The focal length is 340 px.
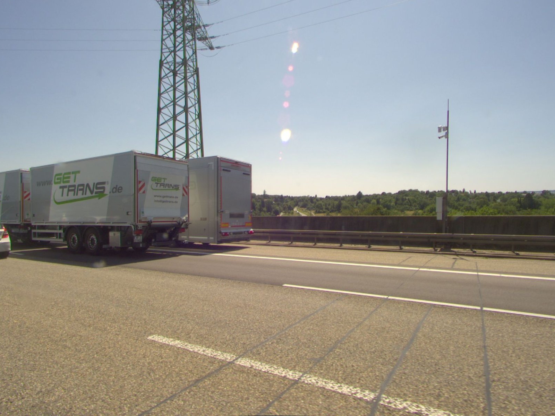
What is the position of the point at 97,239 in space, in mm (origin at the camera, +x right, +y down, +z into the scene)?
(-6871, 1137, 12865)

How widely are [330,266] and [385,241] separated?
6585 millimetres

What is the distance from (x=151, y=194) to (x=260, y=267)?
4.94m

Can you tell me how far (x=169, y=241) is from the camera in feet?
41.9

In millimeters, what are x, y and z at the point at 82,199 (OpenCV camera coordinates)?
(-7679, -326, 13260)

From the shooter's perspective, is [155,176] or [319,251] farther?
[319,251]

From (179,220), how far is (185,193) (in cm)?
107

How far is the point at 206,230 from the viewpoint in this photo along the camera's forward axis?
15092 millimetres

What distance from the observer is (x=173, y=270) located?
949 centimetres

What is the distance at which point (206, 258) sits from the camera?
12303 millimetres

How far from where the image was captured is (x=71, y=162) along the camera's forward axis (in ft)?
44.6

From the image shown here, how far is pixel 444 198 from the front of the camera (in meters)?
14.3

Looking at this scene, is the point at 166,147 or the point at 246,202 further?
the point at 166,147

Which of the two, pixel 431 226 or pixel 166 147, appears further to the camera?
pixel 166 147

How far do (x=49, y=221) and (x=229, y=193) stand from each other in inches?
309

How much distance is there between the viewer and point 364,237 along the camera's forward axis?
15202mm

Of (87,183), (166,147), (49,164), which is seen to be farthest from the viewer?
(166,147)

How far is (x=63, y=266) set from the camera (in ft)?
33.4

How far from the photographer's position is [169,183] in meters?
12.8

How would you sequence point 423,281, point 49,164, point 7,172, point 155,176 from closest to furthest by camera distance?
point 423,281, point 155,176, point 49,164, point 7,172

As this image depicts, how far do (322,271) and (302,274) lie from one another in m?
0.87

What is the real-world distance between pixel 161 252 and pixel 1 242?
549 cm

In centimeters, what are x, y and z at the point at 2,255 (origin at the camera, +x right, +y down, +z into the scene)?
(-1060, 177, 1286)
